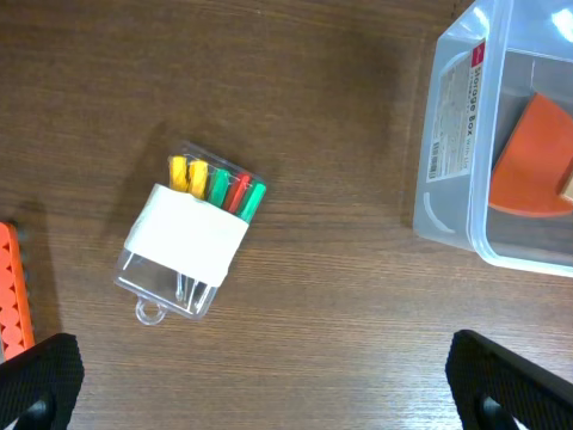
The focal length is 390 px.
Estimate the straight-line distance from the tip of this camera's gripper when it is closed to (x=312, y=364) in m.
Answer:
0.223

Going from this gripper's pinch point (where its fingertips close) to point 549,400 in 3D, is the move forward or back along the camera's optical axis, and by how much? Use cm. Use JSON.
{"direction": "back", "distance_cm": 3.0}

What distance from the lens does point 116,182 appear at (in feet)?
0.920

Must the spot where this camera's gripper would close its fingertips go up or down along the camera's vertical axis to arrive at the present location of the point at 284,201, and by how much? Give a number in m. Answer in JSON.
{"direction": "up", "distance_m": 0.044}

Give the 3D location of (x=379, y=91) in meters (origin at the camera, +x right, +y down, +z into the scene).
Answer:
(0.072, -0.097, 0.309)

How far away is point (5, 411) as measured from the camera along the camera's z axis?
66 millimetres

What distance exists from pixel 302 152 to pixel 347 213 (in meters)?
0.059

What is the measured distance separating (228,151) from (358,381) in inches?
8.09

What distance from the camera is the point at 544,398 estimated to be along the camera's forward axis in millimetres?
66

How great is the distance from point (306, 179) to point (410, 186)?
0.084m

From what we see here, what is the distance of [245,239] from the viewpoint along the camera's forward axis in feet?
0.962

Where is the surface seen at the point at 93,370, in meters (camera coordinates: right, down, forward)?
(-0.142, 0.115, 0.277)

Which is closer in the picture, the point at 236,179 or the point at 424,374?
the point at 236,179

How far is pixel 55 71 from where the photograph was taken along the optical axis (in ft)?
0.902

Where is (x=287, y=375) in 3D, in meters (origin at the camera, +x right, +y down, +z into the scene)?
(0.000, 0.124, 0.298)

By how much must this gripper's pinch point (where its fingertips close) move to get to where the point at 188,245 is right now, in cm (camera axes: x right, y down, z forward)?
(-6.1, -1.4, 16.3)

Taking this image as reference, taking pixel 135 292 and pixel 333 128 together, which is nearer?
pixel 135 292

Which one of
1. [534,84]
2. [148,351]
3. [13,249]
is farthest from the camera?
[534,84]

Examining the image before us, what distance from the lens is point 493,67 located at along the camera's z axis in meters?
0.213

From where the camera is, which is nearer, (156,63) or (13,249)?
(13,249)

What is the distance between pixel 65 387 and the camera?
0.086 m

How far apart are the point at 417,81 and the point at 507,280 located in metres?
0.177

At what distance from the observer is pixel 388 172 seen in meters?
0.310

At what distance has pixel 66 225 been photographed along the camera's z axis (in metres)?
0.275

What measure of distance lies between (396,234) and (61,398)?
0.872 feet

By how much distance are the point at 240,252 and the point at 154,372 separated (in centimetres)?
11.0

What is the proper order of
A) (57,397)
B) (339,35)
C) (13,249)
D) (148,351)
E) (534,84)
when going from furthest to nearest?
1. (534,84)
2. (339,35)
3. (148,351)
4. (13,249)
5. (57,397)
